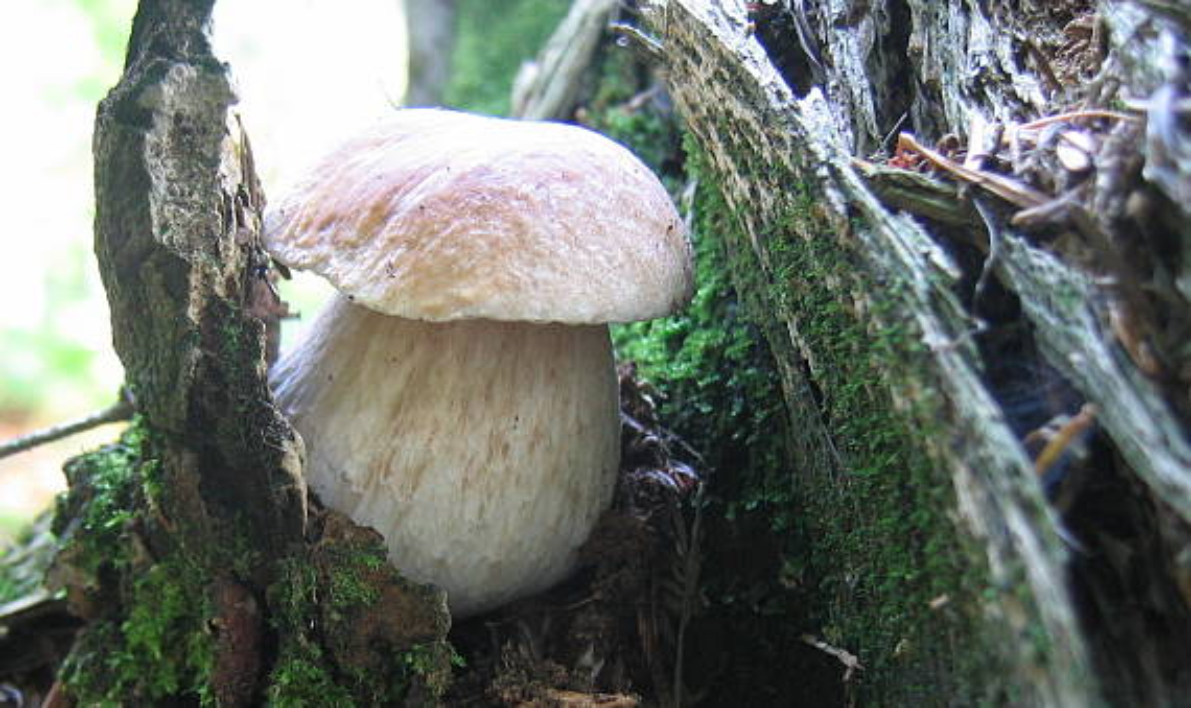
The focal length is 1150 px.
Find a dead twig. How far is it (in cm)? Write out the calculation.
Position in the image: (978, 176)
Opposite edges: (897, 140), (1043, 203)
Size in the image = √((1043 − 897)² + (203 − 140)²) = 159 px
Actual size ≈ 3.3 cm
Depth = focal length × actual size / size in the image = 1150 × 3.3 / 159 = 23.9 cm
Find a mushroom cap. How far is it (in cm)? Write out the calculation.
Position in the image: (487, 222)
Opposite edges: (278, 205), (688, 243)
Size in the image = √((688 − 278)² + (243 − 205)²) = 412 px
Actual size ≈ 9.8 cm
Depth = focal length × actual size / size in the image = 1150 × 9.8 / 412 = 27.4 cm
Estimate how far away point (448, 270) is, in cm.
26.2
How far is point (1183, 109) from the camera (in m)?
0.21
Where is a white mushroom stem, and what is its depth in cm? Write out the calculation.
Position in the image: (460, 441)
Opposite edges: (281, 362), (606, 504)
Size in the image = √((606 − 281)² + (504 − 362)²) = 355 px
Actual size ≈ 9.6 cm
Depth = focal length × actual size / size in the image = 1150 × 9.6 / 355 = 31.1 cm
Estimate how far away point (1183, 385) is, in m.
0.21
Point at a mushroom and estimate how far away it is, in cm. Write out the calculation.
Position in the image: (471, 339)
Opposite edges: (454, 610), (492, 118)
Size in the image = √((492 − 454)² + (610 − 118)²) = 493 px
Actual size ≈ 13.1 cm
Depth = focal length × actual size / size in the image = 1150 × 13.1 / 493 = 30.6 cm
